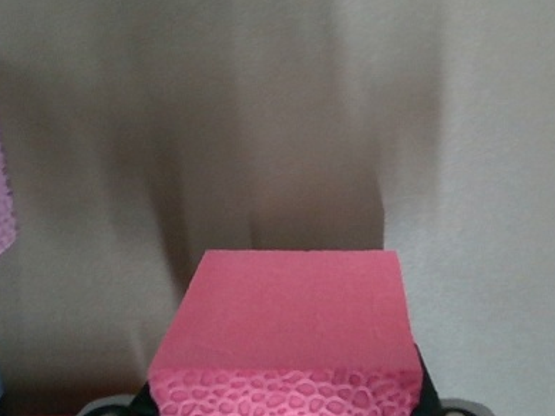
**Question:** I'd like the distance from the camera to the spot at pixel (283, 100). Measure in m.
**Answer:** 0.166 meters

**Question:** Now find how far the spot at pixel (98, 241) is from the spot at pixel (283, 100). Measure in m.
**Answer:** 0.077 meters

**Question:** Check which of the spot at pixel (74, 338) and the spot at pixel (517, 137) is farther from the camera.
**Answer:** the spot at pixel (74, 338)

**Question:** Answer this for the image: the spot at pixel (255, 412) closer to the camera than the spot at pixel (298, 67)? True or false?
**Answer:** true

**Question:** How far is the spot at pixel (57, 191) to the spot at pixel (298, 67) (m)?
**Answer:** 0.085 meters

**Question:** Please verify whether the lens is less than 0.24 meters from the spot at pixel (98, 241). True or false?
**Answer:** true

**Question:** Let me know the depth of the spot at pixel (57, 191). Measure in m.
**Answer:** 0.181 meters

